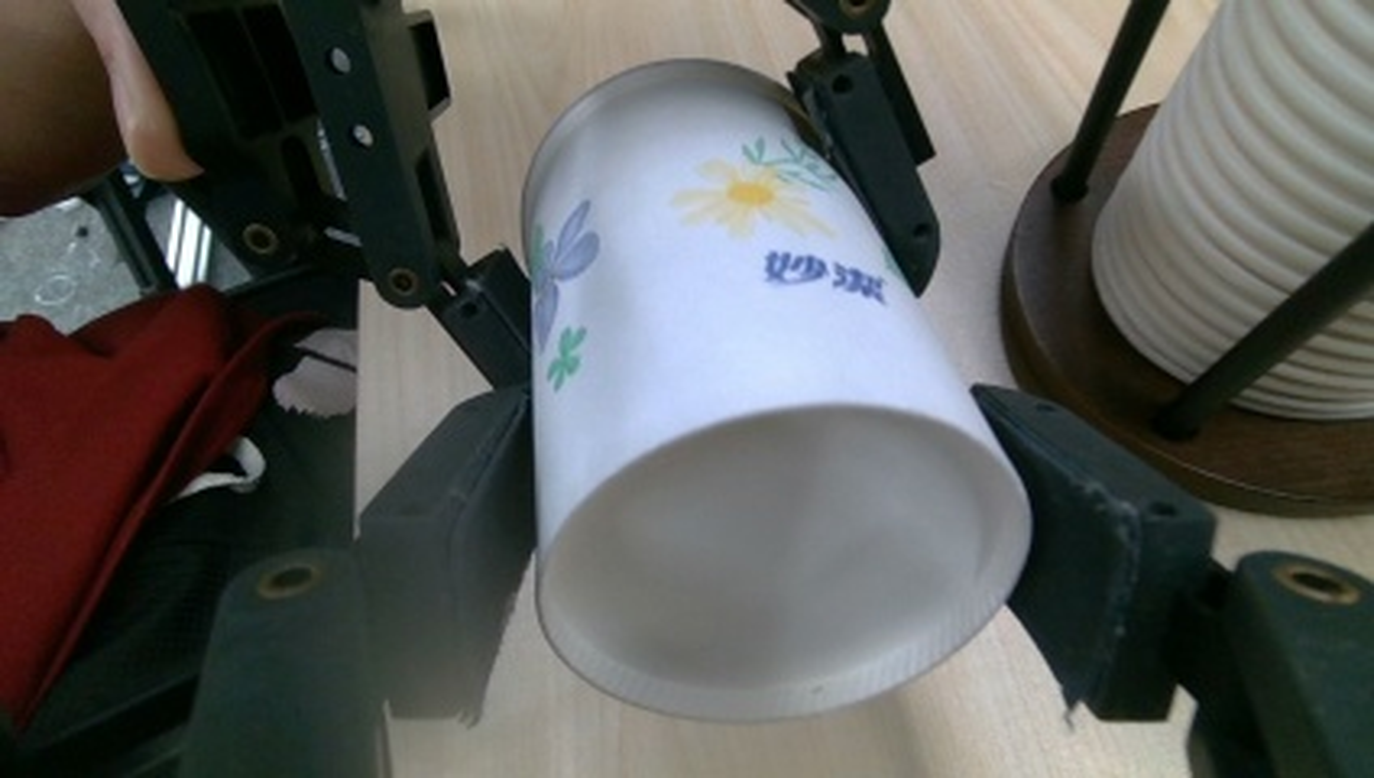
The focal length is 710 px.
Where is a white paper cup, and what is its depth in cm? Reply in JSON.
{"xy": [785, 513], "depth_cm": 6.4}
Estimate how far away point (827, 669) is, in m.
0.08
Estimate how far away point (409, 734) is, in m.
0.16
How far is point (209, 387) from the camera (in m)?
0.26
